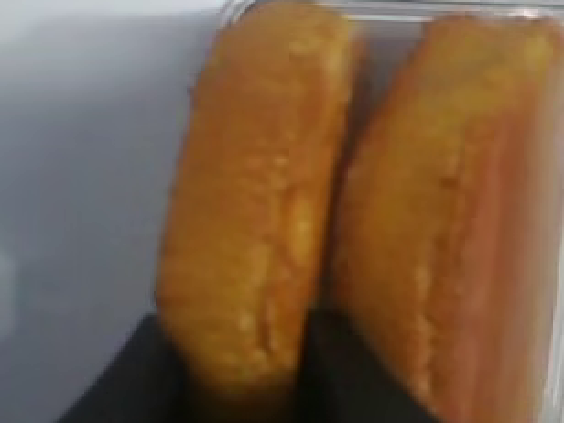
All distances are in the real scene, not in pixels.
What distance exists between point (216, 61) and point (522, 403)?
0.278ft

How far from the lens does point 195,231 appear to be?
10.5 cm

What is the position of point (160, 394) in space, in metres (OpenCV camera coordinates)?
(-0.013, 0.019, 0.093)

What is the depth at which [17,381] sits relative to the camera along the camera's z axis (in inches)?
7.65

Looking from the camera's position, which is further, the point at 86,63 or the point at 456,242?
the point at 86,63

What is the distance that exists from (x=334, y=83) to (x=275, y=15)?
0.014 m

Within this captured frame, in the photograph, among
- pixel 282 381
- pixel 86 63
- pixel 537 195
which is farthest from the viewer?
pixel 86 63

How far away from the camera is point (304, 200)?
0.360ft

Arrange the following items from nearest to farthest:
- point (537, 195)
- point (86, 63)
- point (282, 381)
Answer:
point (282, 381), point (537, 195), point (86, 63)

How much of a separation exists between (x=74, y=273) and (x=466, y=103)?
10.0 cm

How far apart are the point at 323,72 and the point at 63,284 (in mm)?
98

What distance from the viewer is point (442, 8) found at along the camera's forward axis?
193 millimetres

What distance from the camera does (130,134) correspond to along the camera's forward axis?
18.6 centimetres

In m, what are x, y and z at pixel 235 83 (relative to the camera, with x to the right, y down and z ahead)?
(-0.006, -0.016, 0.112)

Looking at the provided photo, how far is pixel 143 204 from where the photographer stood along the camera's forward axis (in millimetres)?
190

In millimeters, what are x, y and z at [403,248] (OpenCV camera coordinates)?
(16, 5, 117)

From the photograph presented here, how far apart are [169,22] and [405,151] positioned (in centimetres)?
7.8

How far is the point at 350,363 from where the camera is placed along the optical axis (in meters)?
0.101

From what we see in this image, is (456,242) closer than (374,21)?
Yes

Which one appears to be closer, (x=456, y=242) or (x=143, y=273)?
(x=456, y=242)

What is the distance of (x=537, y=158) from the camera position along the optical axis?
14.4 centimetres

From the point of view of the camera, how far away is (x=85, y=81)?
0.181 m
